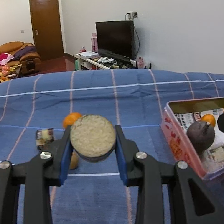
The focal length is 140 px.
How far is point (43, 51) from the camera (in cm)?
401.9
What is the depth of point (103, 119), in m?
0.10
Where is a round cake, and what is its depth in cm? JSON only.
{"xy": [92, 136], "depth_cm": 9.5}
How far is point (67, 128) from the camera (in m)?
0.10
